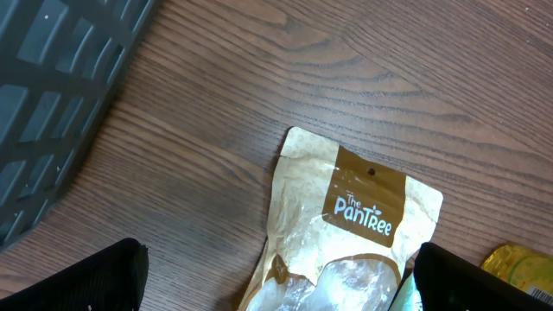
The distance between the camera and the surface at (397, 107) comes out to two hundred forty-three millimetres.
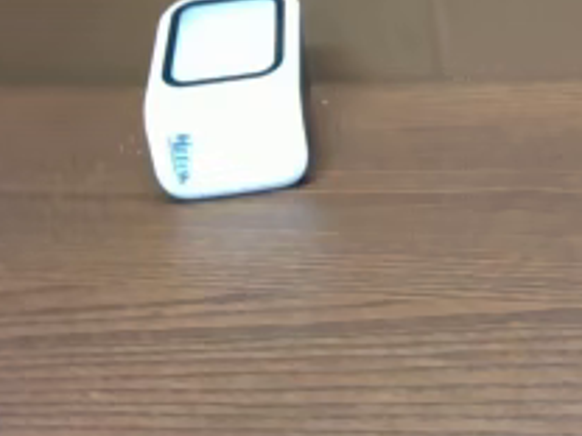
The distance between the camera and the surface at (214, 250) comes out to five hundred two millimetres.
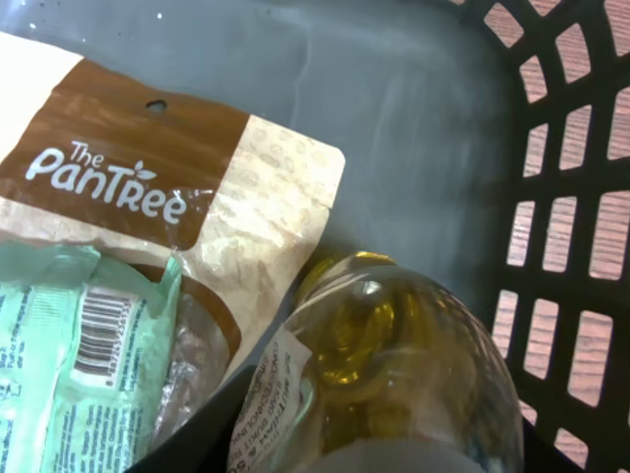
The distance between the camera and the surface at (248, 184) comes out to one hundred sixty-three millimetres.
